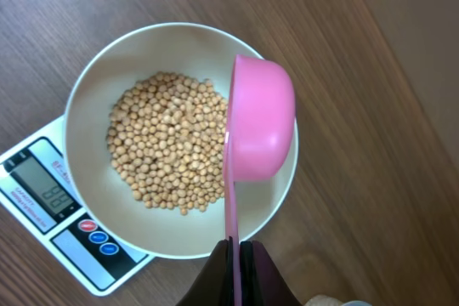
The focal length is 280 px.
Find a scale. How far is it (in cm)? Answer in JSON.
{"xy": [25, 178], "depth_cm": 22.9}
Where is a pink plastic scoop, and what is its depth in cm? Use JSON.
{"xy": [261, 103], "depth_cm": 12.7}
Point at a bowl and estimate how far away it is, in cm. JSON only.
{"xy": [190, 49], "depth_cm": 22.1}
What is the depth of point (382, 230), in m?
0.392
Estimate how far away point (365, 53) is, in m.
0.388
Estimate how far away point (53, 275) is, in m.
0.250
